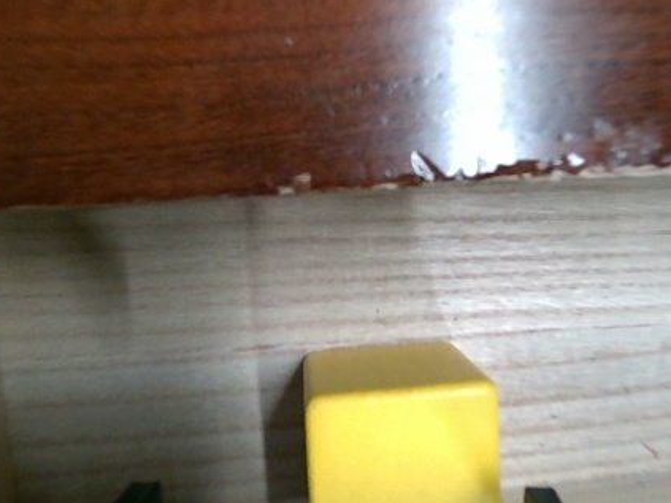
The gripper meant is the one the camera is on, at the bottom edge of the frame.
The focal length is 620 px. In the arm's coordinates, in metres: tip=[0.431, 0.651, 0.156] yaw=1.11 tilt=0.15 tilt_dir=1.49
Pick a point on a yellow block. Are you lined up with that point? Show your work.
Yellow block: pixel (400, 454)
Where the gripper would land: (349, 502)
Offset right in the image: about 0.013 m
Offset up in the image: about 0.015 m
Image right, in the arm's axes = (cos(yaw), sin(yaw)) = (cos(1.11), sin(1.11)) = (0.445, 0.896)
Image up, in the arm's axes = (-sin(yaw), cos(yaw)) = (-0.896, 0.445)
Move = offset right * image right + offset up * image up = 0.013 * (0.445, 0.896) + 0.015 * (-0.896, 0.445) = (-0.008, 0.018) m
New position = tip + move = (0.431, 0.651) + (-0.008, 0.018) = (0.423, 0.669) m
Length of the move = sqrt((-0.008)^2 + 0.018^2) = 0.01970 m
Lined up (within 0.02 m)? 0.01970 < 0.02, so yes
